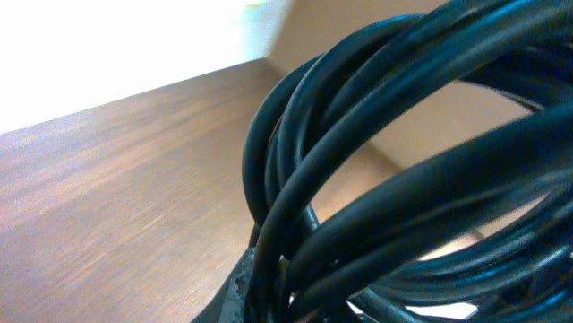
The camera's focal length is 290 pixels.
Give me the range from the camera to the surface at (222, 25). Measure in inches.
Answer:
24.9 in.
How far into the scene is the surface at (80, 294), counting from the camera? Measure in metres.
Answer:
0.327 m.
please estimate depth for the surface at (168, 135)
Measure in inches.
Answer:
20.9 in.
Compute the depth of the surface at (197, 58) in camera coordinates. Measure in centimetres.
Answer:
64.2 cm.
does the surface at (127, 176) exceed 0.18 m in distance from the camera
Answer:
Yes.
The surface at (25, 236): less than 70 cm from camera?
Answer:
Yes.
